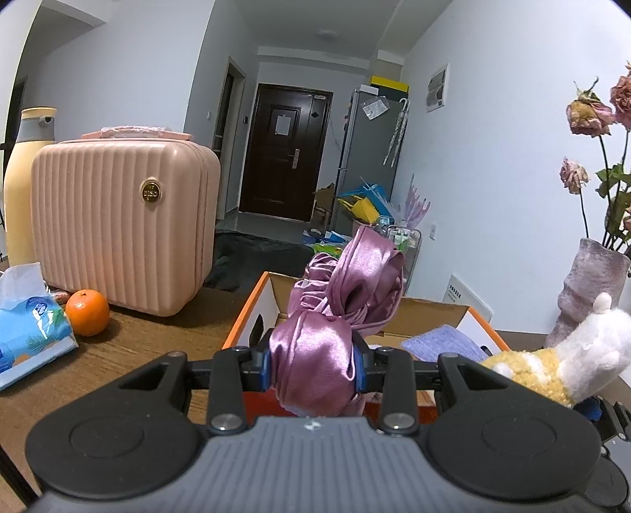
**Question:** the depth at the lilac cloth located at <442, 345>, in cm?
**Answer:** Estimated at 31.1 centimeters.

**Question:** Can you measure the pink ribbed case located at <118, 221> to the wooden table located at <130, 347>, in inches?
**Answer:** They're about 6.1 inches apart.

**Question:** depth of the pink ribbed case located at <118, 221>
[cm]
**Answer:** Estimated at 30.5 centimeters.

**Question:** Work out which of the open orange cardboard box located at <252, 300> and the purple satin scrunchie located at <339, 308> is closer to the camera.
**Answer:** The purple satin scrunchie, it seems.

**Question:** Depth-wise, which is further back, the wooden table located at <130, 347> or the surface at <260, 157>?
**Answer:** The surface at <260, 157> is the more distant one.

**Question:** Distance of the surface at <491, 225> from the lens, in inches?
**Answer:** 43.1 inches.

